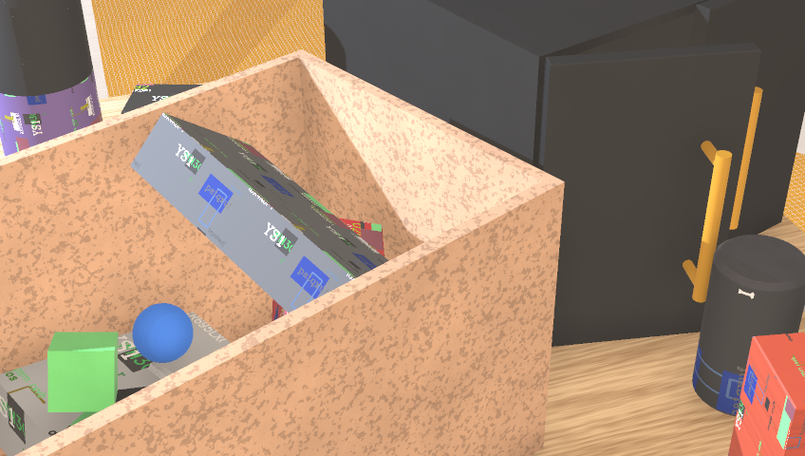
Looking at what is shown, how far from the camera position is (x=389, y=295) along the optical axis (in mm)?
599

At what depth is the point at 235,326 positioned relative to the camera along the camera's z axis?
2.926ft

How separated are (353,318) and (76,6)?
1.529 feet

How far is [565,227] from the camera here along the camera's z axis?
0.816 meters

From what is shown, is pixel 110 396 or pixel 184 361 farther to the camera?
pixel 184 361

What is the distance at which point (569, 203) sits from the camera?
2.639 ft

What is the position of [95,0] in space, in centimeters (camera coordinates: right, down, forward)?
(-96.6, -71.5, 349.8)

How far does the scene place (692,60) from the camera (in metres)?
0.753

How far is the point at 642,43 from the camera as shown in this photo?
3.565 ft

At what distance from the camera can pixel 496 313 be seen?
67.8cm

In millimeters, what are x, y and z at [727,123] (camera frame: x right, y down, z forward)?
(230, -74, 785)

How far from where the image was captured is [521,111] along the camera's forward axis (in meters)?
0.787

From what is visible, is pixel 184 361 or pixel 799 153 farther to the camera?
pixel 799 153

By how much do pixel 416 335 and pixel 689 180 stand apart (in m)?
0.284

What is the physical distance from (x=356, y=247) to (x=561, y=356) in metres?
0.249

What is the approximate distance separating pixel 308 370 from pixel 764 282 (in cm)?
33.8
